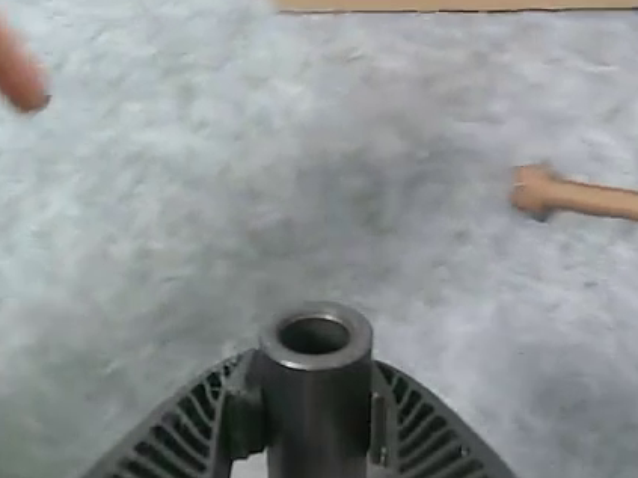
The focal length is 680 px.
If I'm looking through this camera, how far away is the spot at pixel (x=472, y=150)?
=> It's 10.1 in away.
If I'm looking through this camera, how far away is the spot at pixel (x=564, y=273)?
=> It's 9.0 in away.
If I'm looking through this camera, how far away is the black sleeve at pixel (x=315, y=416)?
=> It's 4.6 in away.
